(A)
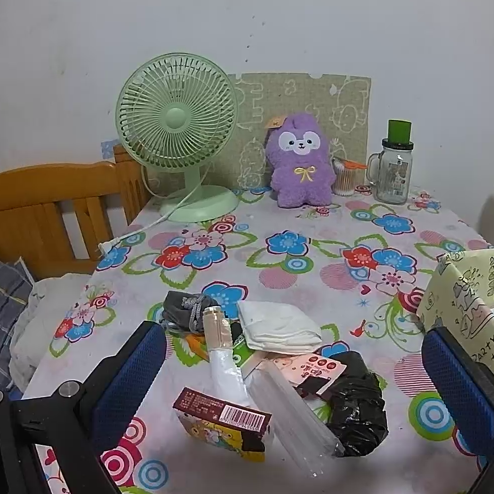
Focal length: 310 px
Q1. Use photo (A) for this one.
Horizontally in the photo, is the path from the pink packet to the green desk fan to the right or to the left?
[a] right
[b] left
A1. [b] left

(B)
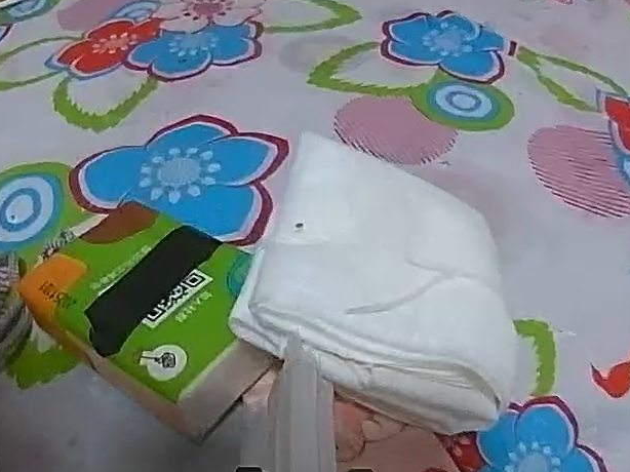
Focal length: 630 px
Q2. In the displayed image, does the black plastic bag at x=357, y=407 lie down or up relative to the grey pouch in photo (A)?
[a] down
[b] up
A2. [a] down

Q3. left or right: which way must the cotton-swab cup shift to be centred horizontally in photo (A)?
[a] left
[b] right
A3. [a] left

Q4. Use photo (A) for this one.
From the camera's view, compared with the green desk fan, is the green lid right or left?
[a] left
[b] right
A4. [b] right

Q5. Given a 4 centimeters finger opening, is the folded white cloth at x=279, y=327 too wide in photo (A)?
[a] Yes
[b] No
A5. [a] Yes

